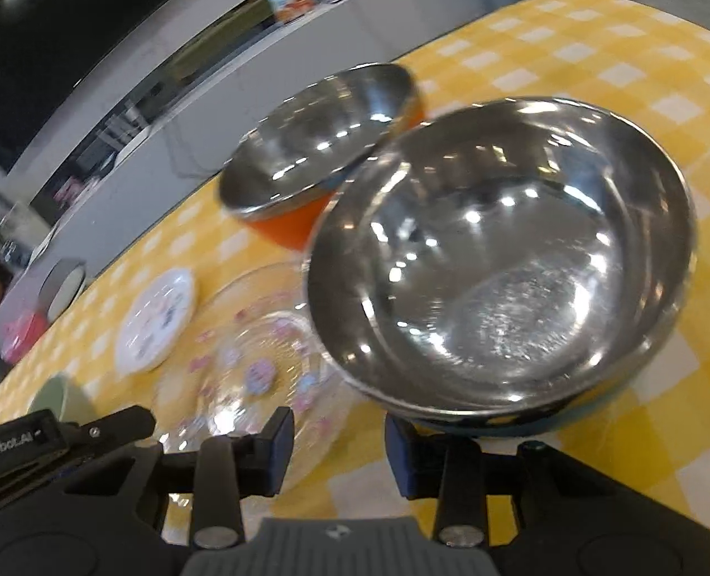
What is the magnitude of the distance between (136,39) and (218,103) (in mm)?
497

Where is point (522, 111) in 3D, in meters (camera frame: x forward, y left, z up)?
(0.129, -0.058, 0.062)

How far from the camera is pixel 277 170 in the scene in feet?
0.83

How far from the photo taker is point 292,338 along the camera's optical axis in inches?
8.98

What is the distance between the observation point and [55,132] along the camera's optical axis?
4.573ft

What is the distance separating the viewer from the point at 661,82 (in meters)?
0.20

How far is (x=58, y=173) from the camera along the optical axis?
1.53m

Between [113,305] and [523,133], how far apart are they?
42.1cm

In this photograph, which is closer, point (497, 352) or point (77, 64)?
point (497, 352)

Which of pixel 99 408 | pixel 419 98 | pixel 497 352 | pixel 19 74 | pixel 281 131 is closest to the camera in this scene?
pixel 497 352

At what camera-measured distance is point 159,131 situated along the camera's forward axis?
134.6 cm

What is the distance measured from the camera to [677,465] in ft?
0.34

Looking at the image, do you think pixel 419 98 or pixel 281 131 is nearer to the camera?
pixel 419 98

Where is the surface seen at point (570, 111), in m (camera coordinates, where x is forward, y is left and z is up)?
(0.117, -0.072, 0.060)

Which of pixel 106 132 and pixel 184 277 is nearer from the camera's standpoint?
pixel 184 277

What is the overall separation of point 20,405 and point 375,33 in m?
1.48

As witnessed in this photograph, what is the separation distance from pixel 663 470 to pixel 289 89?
1528mm

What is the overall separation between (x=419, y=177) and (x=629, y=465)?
0.13m

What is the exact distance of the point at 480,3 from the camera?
124.4 cm

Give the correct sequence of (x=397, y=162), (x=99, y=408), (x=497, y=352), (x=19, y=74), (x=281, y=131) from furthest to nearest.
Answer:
(x=19, y=74) > (x=99, y=408) > (x=281, y=131) > (x=397, y=162) > (x=497, y=352)

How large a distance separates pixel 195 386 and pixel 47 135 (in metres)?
1.85

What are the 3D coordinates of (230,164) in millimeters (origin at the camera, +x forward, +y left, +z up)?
(245, 77, 78)

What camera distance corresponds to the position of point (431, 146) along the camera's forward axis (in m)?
0.14
